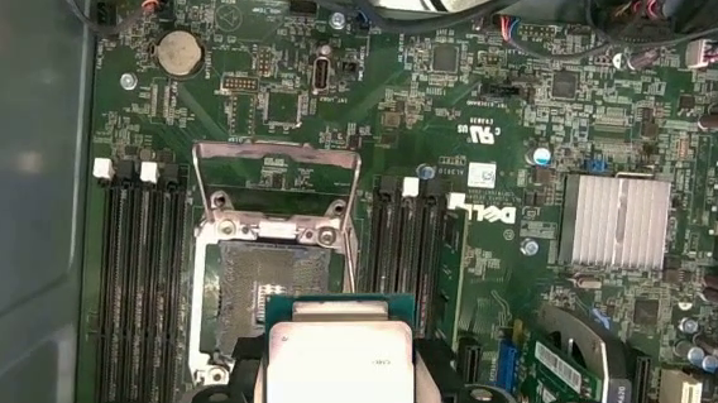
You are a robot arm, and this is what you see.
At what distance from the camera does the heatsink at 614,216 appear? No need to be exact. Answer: Roughly 23 cm.
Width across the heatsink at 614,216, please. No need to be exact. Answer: Roughly 5 cm.
